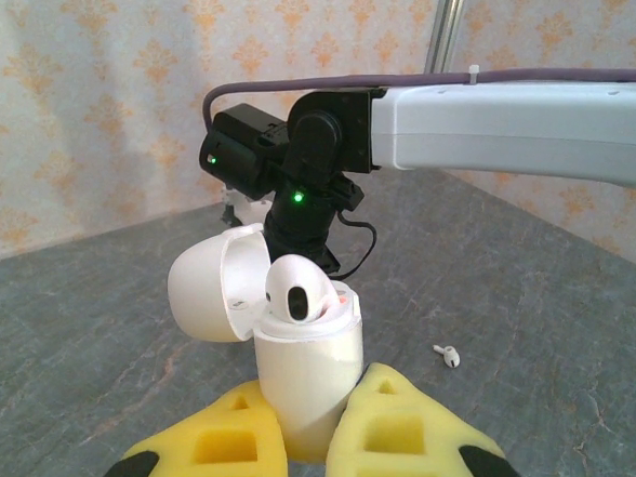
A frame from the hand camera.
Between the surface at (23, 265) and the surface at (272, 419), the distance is 23.0 inches.
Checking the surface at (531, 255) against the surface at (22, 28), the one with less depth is the surface at (22, 28).
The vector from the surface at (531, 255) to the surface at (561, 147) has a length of 17.2 inches.
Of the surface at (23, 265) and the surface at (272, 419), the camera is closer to the surface at (272, 419).
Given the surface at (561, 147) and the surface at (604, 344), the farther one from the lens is the surface at (604, 344).
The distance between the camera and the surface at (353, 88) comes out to 12.0 inches.
